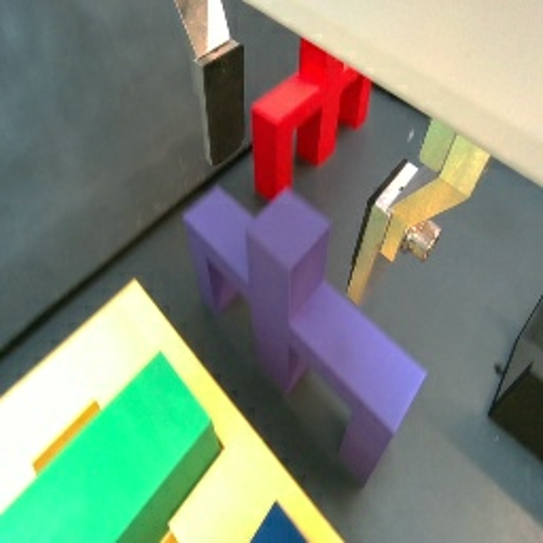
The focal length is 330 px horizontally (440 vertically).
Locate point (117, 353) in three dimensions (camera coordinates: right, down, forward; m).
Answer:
(-0.081, 0.033, 0.182)

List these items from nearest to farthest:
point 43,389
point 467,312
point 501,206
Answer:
point 43,389, point 467,312, point 501,206

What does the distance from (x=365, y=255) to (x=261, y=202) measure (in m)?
0.211

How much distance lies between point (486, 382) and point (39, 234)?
336 mm

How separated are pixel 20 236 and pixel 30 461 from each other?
14.4cm

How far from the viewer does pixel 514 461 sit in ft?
0.661

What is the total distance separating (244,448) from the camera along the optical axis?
0.511 ft

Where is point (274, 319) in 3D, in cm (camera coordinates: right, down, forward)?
(0.5, 1.9, 18.5)

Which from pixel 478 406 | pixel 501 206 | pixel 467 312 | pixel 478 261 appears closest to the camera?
pixel 478 406

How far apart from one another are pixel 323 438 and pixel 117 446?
0.421 ft

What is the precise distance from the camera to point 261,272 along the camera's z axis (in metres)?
0.171

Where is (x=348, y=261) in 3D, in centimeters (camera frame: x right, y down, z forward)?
(7.1, -0.8, 28.3)

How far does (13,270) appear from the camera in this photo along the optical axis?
0.242m

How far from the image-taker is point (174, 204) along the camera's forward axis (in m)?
0.325

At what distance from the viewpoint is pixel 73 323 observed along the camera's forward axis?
25.9cm

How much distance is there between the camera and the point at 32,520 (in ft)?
0.390

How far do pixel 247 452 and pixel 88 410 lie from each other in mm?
85

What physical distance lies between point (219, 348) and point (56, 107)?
19.3 cm

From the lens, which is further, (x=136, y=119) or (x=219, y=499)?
(x=136, y=119)

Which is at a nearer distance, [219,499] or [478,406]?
[219,499]

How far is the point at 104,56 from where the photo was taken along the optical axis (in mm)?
280

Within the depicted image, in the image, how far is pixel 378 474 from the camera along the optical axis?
0.656ft
